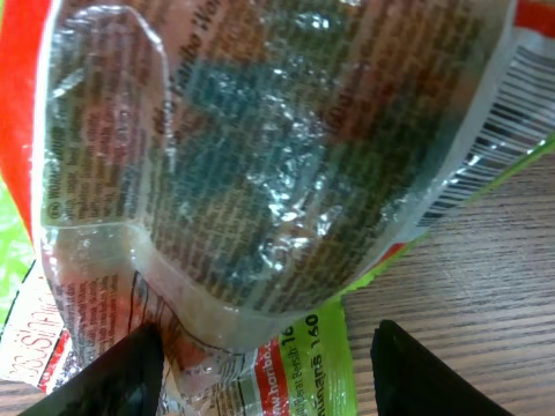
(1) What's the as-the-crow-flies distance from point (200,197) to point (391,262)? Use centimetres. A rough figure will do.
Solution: around 8 centimetres
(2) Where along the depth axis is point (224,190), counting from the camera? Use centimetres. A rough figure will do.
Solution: around 7 centimetres
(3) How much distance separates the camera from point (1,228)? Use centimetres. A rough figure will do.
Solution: around 9 centimetres
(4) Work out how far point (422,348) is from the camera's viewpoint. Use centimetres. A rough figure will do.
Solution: around 8 centimetres
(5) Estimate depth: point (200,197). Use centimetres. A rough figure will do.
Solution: around 7 centimetres
